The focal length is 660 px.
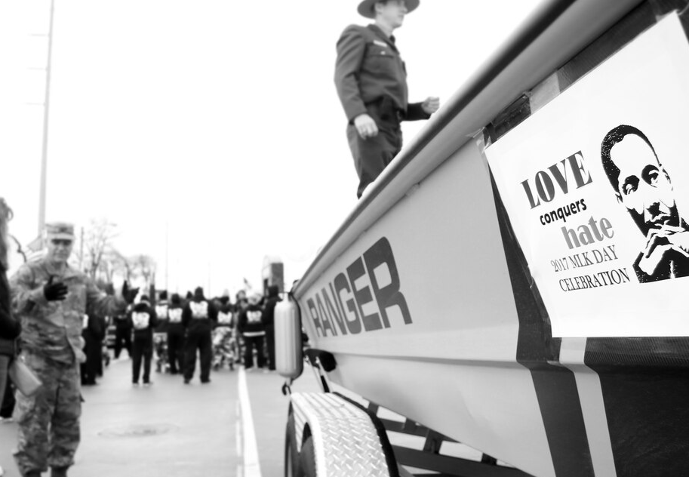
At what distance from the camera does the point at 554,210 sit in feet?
3.79

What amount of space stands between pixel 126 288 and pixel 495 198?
10.8 metres

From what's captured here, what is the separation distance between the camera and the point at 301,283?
3.91m

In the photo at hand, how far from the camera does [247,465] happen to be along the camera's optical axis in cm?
577

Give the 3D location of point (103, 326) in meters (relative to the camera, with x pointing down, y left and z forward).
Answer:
(1.71, 4.70, 12.98)

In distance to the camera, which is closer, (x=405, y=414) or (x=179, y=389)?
(x=405, y=414)

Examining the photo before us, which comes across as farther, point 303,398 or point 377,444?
point 303,398

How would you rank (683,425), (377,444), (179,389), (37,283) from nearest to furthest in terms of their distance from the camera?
1. (683,425)
2. (377,444)
3. (37,283)
4. (179,389)

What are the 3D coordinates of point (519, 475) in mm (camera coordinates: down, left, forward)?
(1178, -870, 3275)

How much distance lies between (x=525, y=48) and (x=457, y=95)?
0.81 feet

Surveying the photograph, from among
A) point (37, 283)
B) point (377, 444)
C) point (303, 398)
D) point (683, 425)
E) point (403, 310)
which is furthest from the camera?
point (37, 283)

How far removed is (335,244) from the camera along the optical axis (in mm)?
2684

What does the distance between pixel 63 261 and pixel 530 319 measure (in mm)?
4329

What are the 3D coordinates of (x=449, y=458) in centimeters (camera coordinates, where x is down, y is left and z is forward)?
(114, -54, 341)

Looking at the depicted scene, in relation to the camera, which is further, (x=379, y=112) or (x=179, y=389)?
(x=179, y=389)

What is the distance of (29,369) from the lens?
4374 mm

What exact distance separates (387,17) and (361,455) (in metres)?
2.61

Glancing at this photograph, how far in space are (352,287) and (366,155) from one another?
117 centimetres

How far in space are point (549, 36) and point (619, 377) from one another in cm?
57

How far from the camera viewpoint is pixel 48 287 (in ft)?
14.9

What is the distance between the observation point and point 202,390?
37.9 ft

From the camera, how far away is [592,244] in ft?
3.53

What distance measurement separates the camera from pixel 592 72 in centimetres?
103
